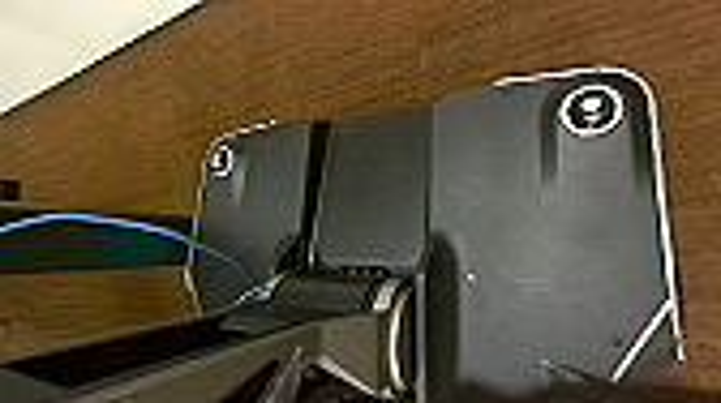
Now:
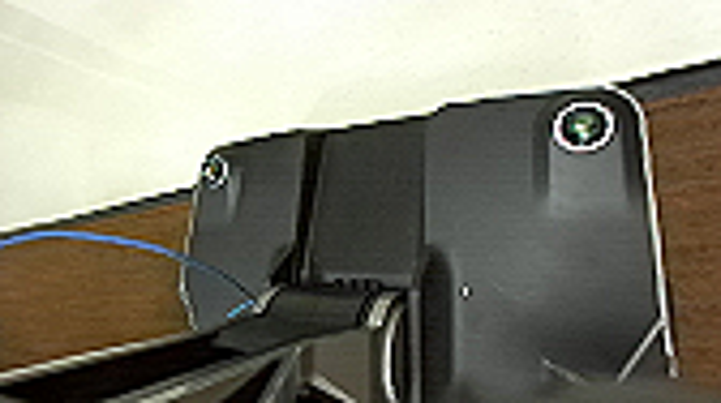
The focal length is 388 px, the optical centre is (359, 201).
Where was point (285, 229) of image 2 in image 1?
[290, 217]
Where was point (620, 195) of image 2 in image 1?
[628, 178]
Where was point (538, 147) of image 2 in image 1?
[546, 132]
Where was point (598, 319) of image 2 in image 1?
[606, 303]
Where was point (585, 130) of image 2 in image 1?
[594, 113]
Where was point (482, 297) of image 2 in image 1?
[488, 284]
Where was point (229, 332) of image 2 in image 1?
[235, 316]
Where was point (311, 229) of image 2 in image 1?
[316, 217]
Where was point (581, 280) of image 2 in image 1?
[588, 265]
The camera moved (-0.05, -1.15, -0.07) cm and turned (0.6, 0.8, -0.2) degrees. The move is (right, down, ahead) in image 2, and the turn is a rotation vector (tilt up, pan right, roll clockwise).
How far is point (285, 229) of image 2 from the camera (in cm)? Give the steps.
Match in image 1: (290, 217)
Lens distortion: small
Corrected for the turn = (290, 217) rotated by (-0.6, -0.8, 0.2) degrees = (284, 221)
Shift in y = 221 - 229 = -8 px, too small to triangulate
Depth by eye: about 56.4 cm
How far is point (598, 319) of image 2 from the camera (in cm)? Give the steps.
Match in image 1: (606, 303)
Lens distortion: small
Corrected for the turn = (606, 303) rotated by (-0.6, -0.8, 0.2) degrees = (599, 307)
Shift in y = 307 - 319 = -12 px
Pixels from centre = 307 - 201 = 106 px
Depth = (focal length * move down - pixels from centre * move ahead) / shift = (388 * (-1.15) - 106 * (-0.07)) / (-12) = (-446.2 - (-7.42)) / (-12) = -438.78 / (-12) = 36.6 cm
